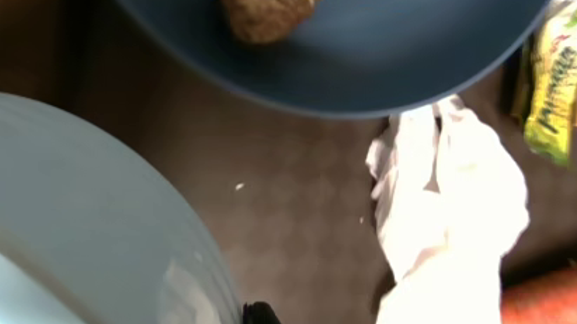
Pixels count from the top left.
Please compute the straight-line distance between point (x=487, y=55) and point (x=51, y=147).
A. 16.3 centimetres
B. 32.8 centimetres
A
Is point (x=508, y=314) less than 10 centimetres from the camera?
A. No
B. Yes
A
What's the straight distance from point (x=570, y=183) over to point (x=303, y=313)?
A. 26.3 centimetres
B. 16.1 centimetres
B
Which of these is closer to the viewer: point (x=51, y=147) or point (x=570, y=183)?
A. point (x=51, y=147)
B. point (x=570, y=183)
A
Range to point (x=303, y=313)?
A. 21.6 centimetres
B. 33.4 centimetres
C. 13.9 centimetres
A
